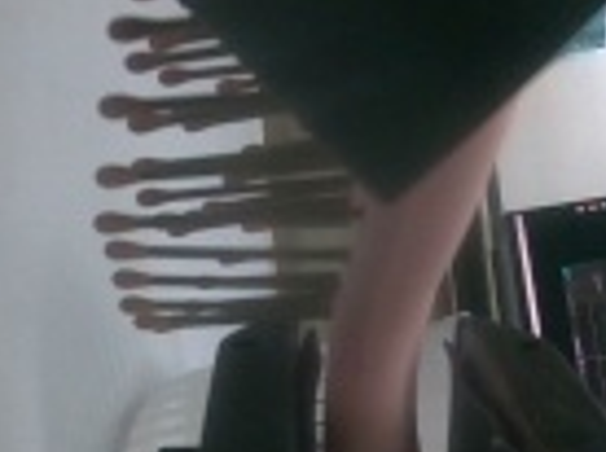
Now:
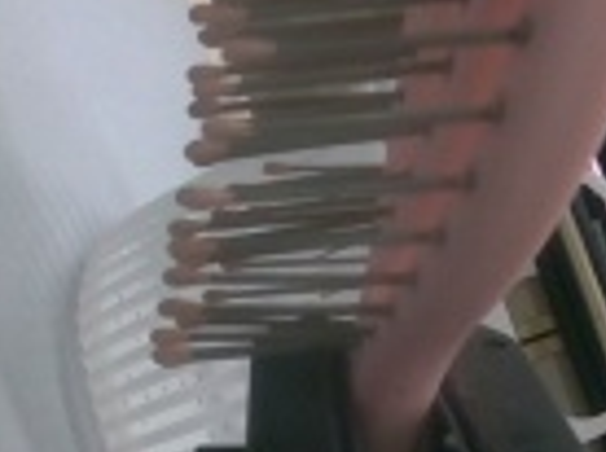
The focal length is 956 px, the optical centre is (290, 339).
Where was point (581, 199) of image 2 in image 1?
hidden
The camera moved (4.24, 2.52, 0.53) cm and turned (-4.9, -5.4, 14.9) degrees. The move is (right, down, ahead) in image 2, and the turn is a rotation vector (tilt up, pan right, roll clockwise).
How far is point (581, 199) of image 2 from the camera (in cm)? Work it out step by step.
Same point in image 1: hidden, so can't triangulate
Depth by eye ≈ 178.9 cm
